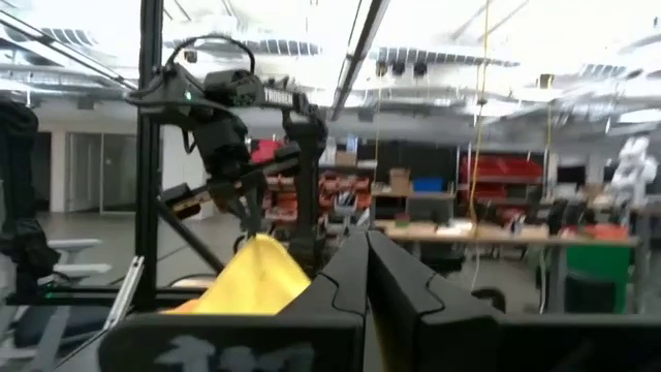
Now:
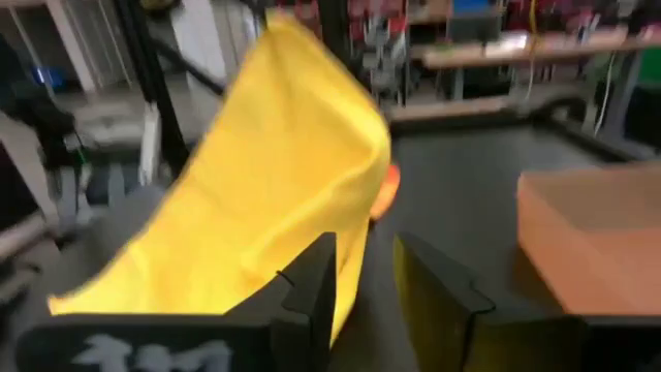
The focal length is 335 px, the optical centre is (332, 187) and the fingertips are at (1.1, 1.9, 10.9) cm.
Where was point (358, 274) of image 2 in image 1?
out of view
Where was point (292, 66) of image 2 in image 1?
[267, 263]
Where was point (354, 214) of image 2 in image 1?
out of view
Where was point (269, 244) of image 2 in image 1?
out of view
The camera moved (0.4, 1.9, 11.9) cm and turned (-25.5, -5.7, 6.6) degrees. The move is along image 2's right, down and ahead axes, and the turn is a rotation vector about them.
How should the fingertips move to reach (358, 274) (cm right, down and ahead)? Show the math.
Match in image 1: out of view, so can't triangulate
Estimated depth: about 29.5 cm
Right of the camera = (x - centre x) * depth / focal length = (358 - 332) * 29.5 / 335 = 2.3 cm
Down from the camera = (y - centre y) * depth / focal length = (274 - 187) * 29.5 / 335 = 7.7 cm
Offset = (right, down, depth) - fingertips = (2.3, 7.7, 29.5) - (1.1, 1.9, 10.9) = (1.2, 5.8, 18.6) cm
Between the fingers? no
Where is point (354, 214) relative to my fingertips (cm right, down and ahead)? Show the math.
Match in image 1: out of view, so can't triangulate
Estimated depth: about 27.2 cm
Right of the camera = (x - centre x) * depth / focal length = (354 - 332) * 27.2 / 335 = 1.8 cm
Down from the camera = (y - centre y) * depth / focal length = (214 - 187) * 27.2 / 335 = 2.2 cm
Offset = (right, down, depth) - fingertips = (1.8, 2.2, 27.2) - (1.1, 1.9, 10.9) = (0.7, 0.3, 16.3) cm
Between the fingers? no
